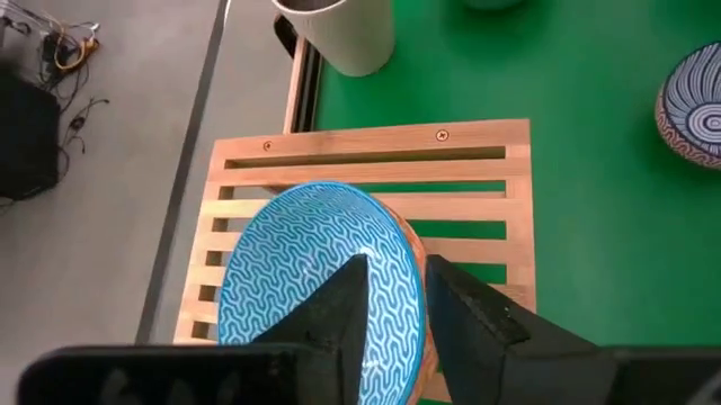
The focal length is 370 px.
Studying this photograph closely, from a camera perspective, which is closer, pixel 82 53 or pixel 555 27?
pixel 555 27

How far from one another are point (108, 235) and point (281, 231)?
1.853 m

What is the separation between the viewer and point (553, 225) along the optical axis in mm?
370

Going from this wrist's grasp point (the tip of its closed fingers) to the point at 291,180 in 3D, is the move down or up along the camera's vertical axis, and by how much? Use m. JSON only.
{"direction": "up", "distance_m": 0.039}

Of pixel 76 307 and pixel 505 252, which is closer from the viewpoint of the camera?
pixel 505 252

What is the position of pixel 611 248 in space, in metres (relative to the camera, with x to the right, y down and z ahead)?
(0.239, 0.040, 0.349)

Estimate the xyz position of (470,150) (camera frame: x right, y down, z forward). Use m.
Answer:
(0.072, -0.038, 0.247)

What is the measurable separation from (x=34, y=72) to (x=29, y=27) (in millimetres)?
362

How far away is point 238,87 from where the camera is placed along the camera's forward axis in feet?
5.460

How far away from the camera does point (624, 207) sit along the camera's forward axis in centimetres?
35.4

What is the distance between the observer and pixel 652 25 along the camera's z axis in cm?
38.7

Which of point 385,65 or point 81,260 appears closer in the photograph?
point 385,65

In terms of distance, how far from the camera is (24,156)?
1.755 metres

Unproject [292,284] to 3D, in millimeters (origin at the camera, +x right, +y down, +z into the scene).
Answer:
(-41, 44, 208)

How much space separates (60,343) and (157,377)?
213.5cm

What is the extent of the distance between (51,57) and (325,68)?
8.255 feet

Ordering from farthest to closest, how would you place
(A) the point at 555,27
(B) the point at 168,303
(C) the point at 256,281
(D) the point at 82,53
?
(D) the point at 82,53 → (B) the point at 168,303 → (A) the point at 555,27 → (C) the point at 256,281

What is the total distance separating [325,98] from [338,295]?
0.455 meters

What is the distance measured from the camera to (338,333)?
0.062 m

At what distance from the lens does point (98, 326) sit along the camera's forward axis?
155.5 cm

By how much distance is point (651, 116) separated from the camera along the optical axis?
366mm

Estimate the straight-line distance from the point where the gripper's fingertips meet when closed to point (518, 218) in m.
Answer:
0.143

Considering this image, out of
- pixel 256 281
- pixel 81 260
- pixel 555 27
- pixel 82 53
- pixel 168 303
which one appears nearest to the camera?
pixel 256 281

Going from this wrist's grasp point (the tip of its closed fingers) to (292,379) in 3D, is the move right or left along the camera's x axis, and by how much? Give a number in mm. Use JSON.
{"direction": "left", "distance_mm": 17}

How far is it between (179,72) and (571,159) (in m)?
1.923

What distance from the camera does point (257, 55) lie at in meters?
1.680

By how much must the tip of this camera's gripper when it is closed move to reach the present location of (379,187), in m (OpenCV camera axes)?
(0.001, -0.033, 0.161)
